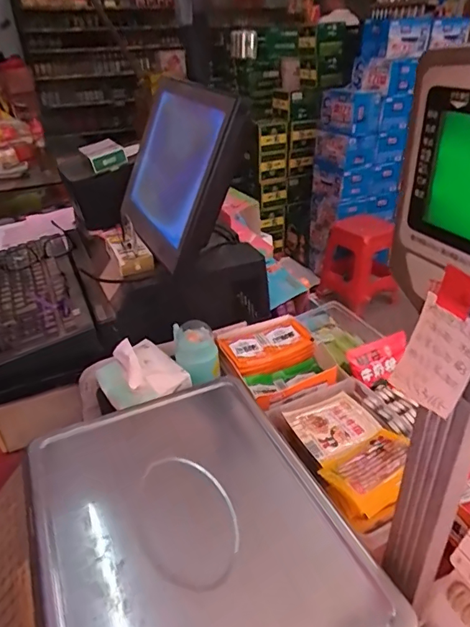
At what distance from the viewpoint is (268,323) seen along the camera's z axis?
756 millimetres

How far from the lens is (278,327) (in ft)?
2.487

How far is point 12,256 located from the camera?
85.2 centimetres

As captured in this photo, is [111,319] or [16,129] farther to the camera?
[16,129]

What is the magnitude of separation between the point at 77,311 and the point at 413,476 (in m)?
0.514

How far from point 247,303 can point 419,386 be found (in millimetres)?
482

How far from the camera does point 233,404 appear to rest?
56.8cm

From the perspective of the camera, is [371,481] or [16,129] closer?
[371,481]

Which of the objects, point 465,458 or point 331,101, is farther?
point 331,101

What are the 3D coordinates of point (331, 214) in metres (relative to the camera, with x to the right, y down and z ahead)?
(0.553, -0.571, 2.675)

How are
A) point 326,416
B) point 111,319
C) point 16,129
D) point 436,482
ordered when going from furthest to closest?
point 16,129, point 111,319, point 326,416, point 436,482

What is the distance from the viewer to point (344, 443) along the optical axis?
55.6cm

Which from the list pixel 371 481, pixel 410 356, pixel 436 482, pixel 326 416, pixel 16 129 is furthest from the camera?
pixel 16 129

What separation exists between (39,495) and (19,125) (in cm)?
254.3

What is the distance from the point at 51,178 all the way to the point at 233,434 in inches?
70.07

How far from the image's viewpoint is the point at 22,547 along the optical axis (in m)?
0.446

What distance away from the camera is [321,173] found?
8.927 ft

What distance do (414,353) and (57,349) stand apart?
0.510m

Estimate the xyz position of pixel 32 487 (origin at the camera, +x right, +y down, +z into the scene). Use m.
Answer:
(-0.204, 0.175, 0.468)

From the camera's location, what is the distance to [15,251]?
856mm

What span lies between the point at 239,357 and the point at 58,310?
26.8 centimetres

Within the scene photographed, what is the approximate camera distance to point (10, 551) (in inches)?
17.88

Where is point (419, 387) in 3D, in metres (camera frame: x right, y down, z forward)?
(0.117, 0.047, 0.294)
